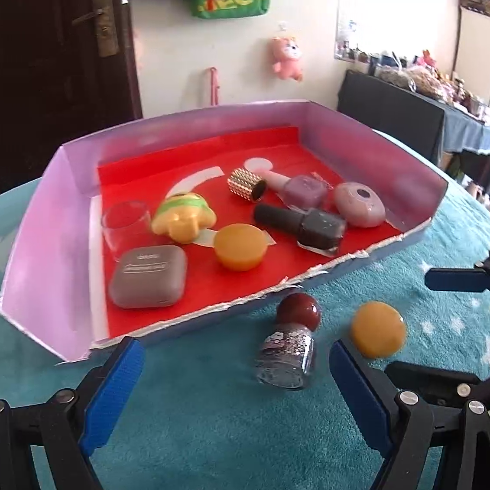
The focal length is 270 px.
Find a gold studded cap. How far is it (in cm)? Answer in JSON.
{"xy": [245, 185], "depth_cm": 22.9}
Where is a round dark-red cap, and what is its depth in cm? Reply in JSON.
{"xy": [298, 309], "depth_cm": 14.2}
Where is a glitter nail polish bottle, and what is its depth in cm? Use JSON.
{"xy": [287, 356], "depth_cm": 12.1}
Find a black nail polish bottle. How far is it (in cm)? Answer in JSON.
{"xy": [302, 224], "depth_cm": 19.2}
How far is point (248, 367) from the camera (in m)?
0.14
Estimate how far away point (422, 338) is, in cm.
14.6
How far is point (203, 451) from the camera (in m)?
0.11
